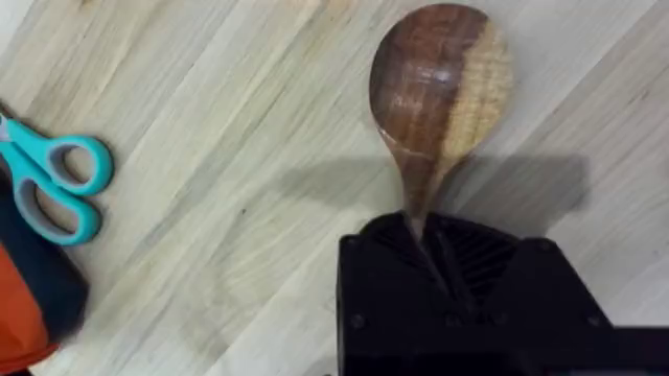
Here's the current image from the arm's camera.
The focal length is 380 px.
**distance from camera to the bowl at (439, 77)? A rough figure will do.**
around 19 cm

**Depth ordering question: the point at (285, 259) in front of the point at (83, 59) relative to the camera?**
yes

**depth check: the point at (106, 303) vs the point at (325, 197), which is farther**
the point at (106, 303)

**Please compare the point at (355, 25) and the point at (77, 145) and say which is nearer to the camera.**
the point at (355, 25)

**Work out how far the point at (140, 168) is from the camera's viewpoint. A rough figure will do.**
around 26 cm

